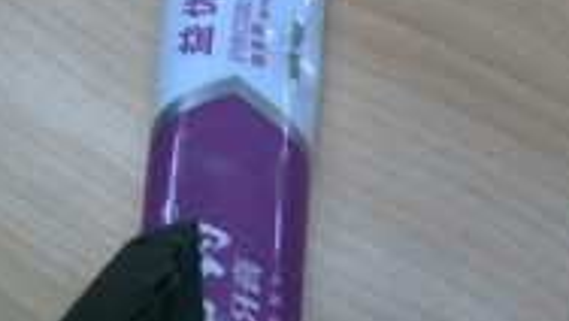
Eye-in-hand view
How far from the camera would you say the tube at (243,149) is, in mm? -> Roughly 141mm from the viewpoint.
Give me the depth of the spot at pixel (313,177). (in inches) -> It's about 6in away.
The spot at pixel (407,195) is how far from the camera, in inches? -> About 6in from the camera.
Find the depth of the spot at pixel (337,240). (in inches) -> The depth is 6in.
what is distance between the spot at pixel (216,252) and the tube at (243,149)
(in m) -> About 0.02m.
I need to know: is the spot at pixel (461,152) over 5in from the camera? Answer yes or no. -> yes
